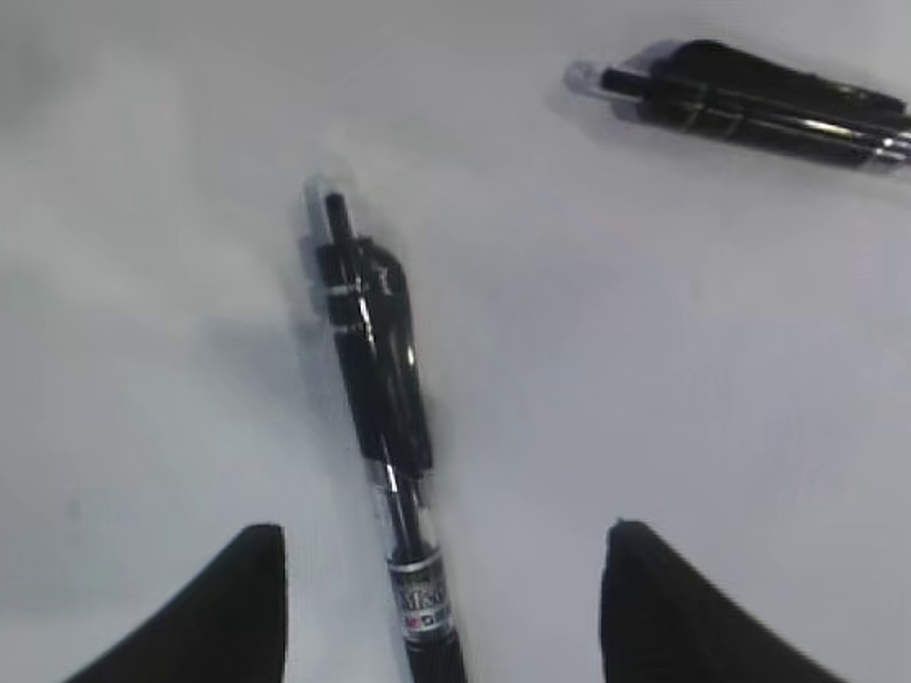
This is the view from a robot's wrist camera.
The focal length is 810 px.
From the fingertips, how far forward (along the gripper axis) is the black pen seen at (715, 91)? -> 5.4 centimeters.
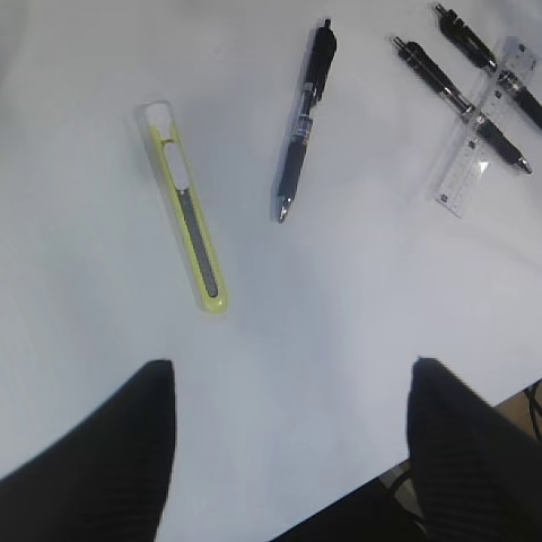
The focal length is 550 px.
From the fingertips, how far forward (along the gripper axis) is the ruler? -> 31.3 centimeters.
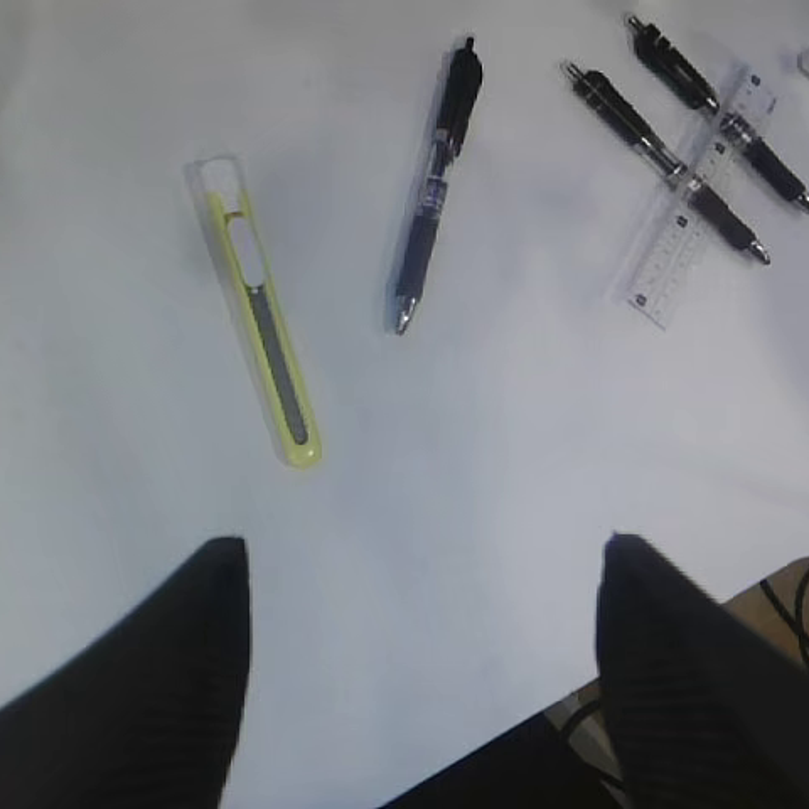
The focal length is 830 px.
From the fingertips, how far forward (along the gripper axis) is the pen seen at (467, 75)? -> 30.7 centimeters.
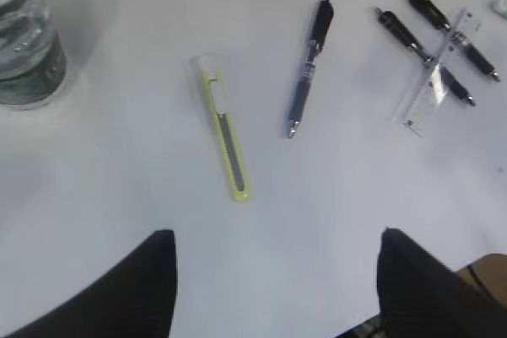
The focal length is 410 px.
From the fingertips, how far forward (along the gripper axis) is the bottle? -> 13.5 centimeters.
